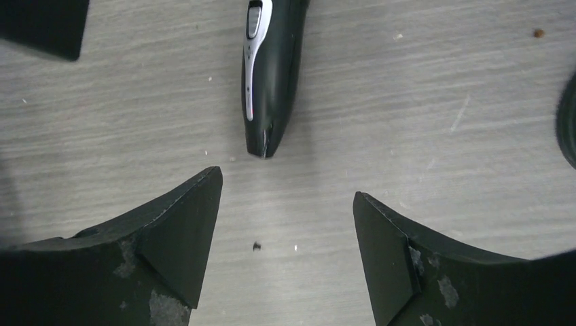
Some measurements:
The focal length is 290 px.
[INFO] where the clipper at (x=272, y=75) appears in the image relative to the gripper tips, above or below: above
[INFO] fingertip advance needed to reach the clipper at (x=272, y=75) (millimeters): 82
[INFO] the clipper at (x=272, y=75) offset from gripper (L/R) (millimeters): 9 to the left
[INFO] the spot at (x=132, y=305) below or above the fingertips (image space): below
